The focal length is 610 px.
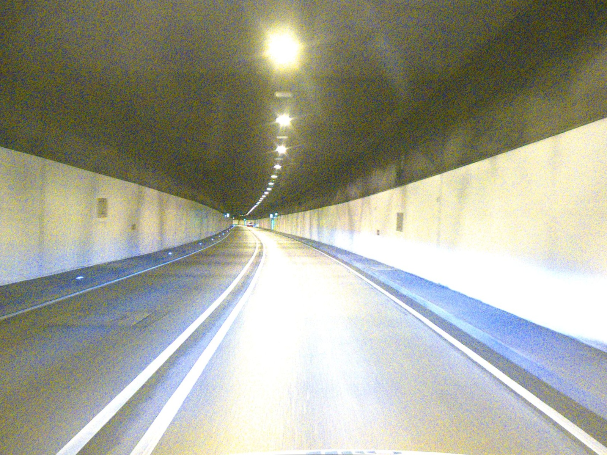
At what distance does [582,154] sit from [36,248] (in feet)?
39.1

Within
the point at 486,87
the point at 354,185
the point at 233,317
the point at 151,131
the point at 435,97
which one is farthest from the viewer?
the point at 354,185

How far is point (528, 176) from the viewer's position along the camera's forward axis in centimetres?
956

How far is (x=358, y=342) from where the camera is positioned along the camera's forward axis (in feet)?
26.6

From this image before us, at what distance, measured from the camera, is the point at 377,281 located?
16.7 metres

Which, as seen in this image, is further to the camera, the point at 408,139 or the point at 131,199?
the point at 131,199

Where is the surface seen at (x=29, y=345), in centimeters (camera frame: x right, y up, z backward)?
(-324, -133, -738)

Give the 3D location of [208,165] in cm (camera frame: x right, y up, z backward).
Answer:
(-594, 372, -3870)

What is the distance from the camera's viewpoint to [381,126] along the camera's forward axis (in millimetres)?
21668

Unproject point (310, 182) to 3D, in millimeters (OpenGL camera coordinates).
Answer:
(585, 3631, -51561)

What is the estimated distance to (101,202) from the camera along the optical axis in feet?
63.8

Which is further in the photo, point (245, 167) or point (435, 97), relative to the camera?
point (245, 167)

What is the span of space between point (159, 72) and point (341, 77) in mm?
4386

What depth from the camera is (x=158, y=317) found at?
9.77m

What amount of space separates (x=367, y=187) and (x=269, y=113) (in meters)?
9.53

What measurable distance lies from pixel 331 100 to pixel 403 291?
601 cm

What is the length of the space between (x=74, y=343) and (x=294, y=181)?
4436 centimetres

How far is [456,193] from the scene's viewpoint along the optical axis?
13.8m

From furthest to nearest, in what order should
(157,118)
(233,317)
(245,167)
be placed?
(245,167) → (157,118) → (233,317)

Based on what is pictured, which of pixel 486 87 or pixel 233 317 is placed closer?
pixel 233 317

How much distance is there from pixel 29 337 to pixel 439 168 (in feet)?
34.6

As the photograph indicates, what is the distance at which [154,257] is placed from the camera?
2323cm

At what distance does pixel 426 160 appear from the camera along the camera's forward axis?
667 inches
